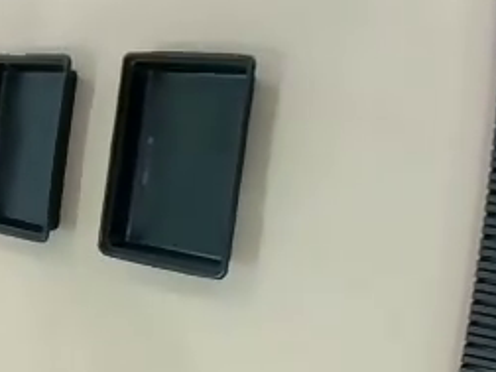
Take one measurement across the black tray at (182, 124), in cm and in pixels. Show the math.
True size ≈ 19.0 cm
Edges: (162, 269), (190, 54)
Size in pixels = √((190 - 162)² + (269 - 54)²) = 217 px
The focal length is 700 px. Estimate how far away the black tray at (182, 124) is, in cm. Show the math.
Depth = focal length × true size / size in pixels = 700 × 19.0 / 217 = 61.3 cm
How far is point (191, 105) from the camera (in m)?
0.635
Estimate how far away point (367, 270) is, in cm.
55.0
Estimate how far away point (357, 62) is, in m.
0.551
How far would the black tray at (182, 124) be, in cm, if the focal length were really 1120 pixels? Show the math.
Depth = focal length × true size / size in pixels = 1120 × 19.0 / 217 = 98.1 cm
